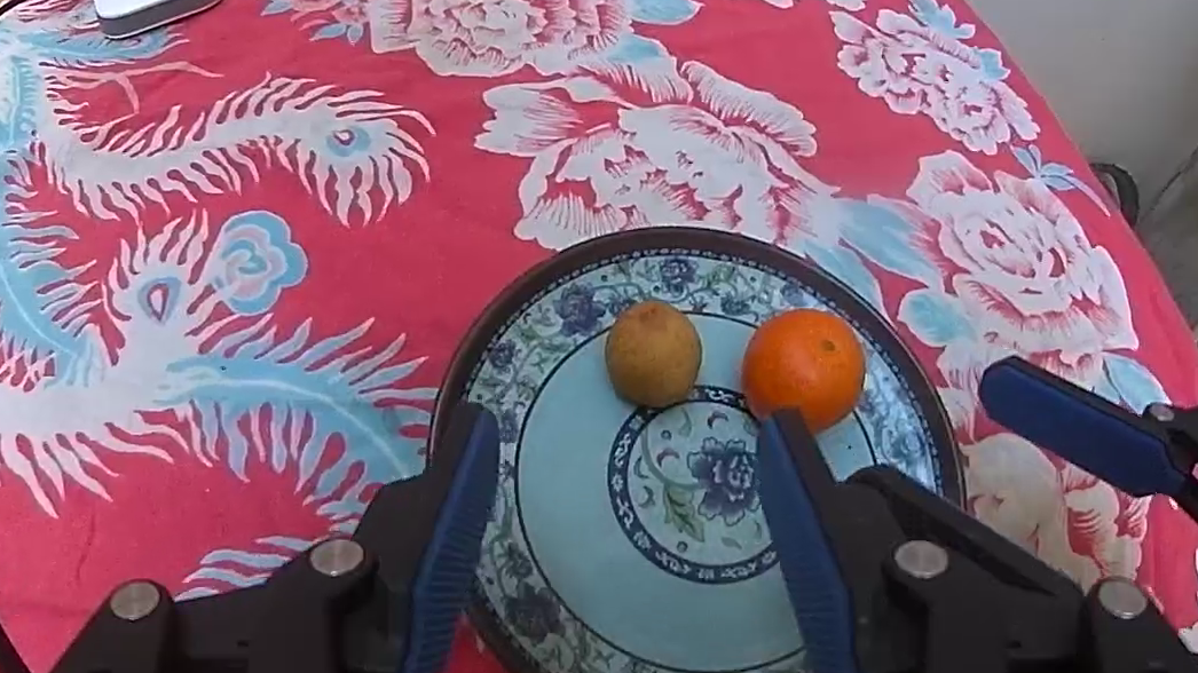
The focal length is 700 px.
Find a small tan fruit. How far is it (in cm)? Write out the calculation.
Pixel: (654, 351)
Opposite edges: (640, 405), (665, 303)
Size in pixels = √((665 - 640)² + (405 - 303)²) = 105 px
Real size ≈ 2.7 cm
Distance = focal length · real size / size in pixels = 700 · 2.7 / 105 = 18.0 cm
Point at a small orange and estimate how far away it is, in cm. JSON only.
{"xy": [801, 357], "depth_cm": 17.6}
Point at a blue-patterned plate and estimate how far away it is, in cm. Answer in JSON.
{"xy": [629, 590], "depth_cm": 15.7}
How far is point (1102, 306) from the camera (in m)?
0.263
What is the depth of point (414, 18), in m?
0.270
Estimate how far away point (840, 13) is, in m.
0.353
